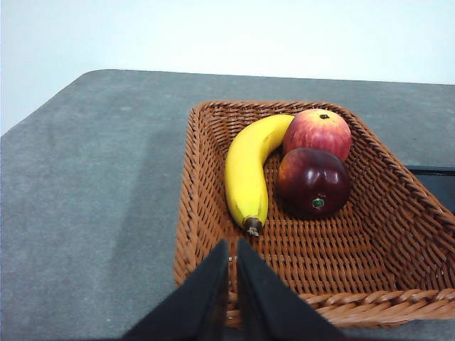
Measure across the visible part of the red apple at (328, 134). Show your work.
True span ≈ 6.5 cm
Opposite edges: (287, 129), (351, 137)
Span in the image = √((351 − 287)² + (137 − 129)²) = 64 px
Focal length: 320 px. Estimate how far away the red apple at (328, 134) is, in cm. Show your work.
Depth = focal length × true span / span in the image = 320 × 6.5 / 64 = 32.5 cm
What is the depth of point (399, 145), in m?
0.457
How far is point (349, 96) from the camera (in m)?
0.620
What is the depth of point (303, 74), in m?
0.707
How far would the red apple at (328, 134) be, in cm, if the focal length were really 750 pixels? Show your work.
Depth = focal length × true span / span in the image = 750 × 6.5 / 64 = 76.2 cm
